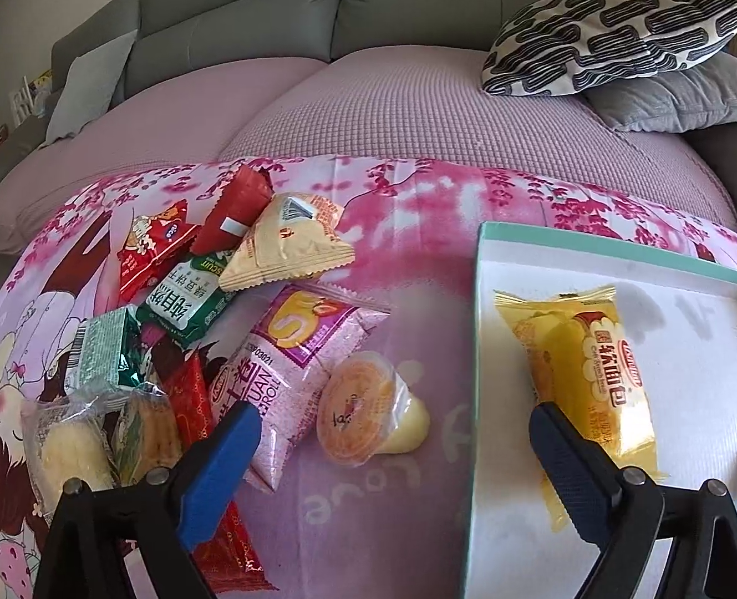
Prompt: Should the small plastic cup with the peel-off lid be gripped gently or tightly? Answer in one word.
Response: Gently

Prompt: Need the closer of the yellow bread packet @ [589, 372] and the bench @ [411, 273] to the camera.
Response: The yellow bread packet

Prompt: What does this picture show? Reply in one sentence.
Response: Two robot grippers reach over a table with a pink floral cloth, where assorted wrapped snacks lie beside a shallow white box with a green rim, and a sofa stands behind.

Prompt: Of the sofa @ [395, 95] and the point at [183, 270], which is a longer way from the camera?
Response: The sofa @ [395, 95]

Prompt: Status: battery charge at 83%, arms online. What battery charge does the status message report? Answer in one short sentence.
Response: The battery charge is 83%.

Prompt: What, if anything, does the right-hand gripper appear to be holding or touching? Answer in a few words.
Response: The yellow bread packet

